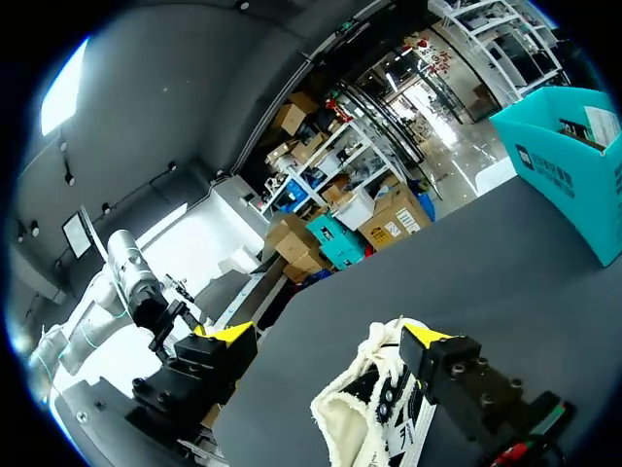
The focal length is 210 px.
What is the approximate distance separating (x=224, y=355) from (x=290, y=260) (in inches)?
84.02

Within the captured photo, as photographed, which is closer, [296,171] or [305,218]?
[296,171]

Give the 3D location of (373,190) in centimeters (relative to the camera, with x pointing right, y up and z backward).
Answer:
(66.8, 79.8, -266.9)

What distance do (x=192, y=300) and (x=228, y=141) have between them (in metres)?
2.726

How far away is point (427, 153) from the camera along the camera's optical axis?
3974mm

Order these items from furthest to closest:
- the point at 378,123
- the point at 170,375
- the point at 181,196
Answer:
the point at 181,196, the point at 378,123, the point at 170,375

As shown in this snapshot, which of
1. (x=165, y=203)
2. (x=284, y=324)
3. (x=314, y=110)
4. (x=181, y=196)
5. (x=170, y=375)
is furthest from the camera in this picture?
(x=181, y=196)

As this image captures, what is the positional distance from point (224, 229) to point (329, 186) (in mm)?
1975

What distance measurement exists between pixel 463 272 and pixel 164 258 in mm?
3396

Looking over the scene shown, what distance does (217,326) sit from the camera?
2252 mm

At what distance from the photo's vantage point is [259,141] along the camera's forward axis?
11.036ft

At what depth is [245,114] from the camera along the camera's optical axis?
2431mm

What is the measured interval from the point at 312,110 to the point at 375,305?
263.9 cm

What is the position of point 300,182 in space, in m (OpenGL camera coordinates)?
(-0.351, 0.962, -2.860)

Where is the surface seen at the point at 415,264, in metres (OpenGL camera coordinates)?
(0.198, -0.034, -0.415)

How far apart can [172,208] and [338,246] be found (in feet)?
8.922

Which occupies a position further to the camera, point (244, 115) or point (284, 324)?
point (244, 115)

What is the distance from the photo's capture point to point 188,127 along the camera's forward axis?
6.748 ft

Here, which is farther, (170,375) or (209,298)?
(209,298)

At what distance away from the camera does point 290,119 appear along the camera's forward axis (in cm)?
233.0

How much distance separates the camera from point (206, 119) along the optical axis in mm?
2207

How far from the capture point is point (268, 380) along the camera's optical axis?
0.451 metres

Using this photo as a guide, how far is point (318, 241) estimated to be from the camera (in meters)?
2.205
